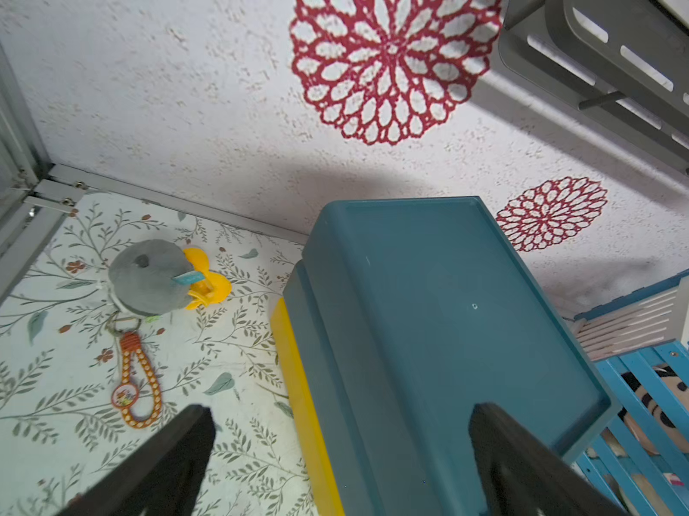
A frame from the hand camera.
Question: Are the camera and pixel (213, 330) separated by more than 30 inches?
[1] No
[2] Yes
Answer: 1

Question: Find the distance between pixel (179, 59) and the camera.
[1] 27.5 inches
[2] 12.5 inches
Answer: 2

Question: How far apart, point to point, are pixel (216, 218) and pixel (213, 330)?
[1] 22.9 inches
[2] 12.0 inches
[3] 6.3 inches
[4] 43.8 inches
Answer: 3

Question: Quick one: depth of pixel (664, 392)?
[1] 25.7 inches
[2] 46.2 inches
[3] 14.3 inches
Answer: 3

Question: For this image, determine the depth of pixel (16, 492).
[1] 9.1 inches
[2] 65.4 inches
[3] 34.0 inches
[4] 17.6 inches
Answer: 1

Question: Give me the depth of pixel (418, 281).
[1] 18.9 inches
[2] 8.7 inches
Answer: 2

